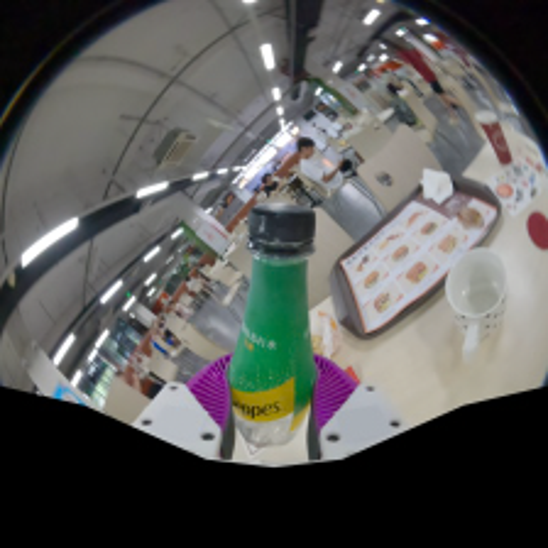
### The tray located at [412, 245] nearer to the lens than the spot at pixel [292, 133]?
Yes.

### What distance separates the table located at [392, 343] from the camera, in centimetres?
Close to 28.4 centimetres.

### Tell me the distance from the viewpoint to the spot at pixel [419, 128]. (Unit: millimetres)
I'd estimate 1387 millimetres.

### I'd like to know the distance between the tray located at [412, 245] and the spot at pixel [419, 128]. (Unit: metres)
The distance is about 2.136 metres.

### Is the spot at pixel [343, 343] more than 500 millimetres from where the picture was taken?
No.

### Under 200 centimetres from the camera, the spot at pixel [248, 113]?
No.

